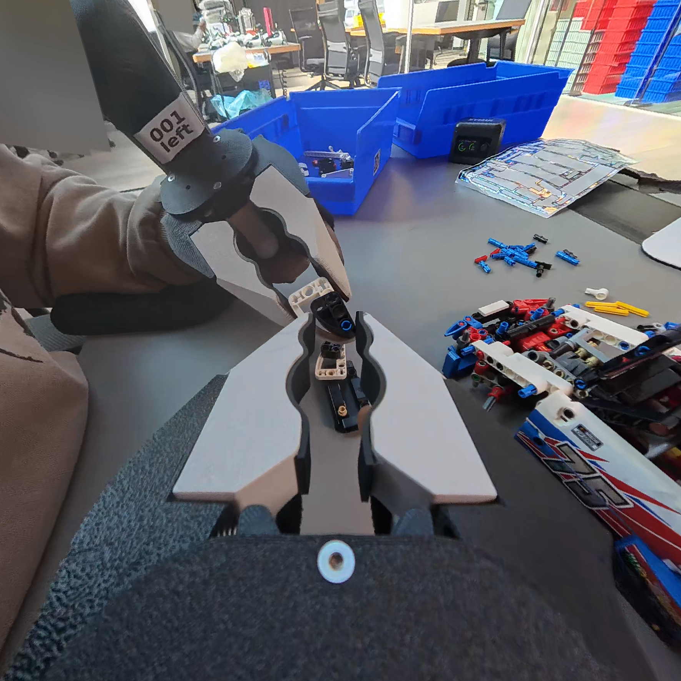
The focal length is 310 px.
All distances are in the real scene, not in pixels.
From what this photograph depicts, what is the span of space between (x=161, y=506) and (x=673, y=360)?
0.799ft

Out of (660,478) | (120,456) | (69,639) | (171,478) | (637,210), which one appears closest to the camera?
(69,639)

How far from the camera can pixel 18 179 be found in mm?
274

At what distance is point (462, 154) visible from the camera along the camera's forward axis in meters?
0.541

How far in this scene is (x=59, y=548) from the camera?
0.172m

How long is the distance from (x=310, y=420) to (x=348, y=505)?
0.062 meters

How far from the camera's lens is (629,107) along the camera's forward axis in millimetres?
3368

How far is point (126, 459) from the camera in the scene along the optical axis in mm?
206

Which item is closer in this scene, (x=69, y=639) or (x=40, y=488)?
(x=69, y=639)

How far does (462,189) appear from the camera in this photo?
1.566ft

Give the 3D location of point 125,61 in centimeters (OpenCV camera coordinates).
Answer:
(-10.5, -13.6, 15.3)

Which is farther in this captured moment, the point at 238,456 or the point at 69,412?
the point at 69,412

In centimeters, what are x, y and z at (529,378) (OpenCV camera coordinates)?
(10.9, 2.3, 17.9)

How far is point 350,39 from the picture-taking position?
11.973ft

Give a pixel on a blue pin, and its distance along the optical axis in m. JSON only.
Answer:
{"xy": [347, 325], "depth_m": 0.145}

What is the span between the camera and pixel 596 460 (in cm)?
14.8

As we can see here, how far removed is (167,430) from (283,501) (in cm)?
3.3

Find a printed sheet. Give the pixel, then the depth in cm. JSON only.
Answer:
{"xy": [536, 174], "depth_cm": 44.9}
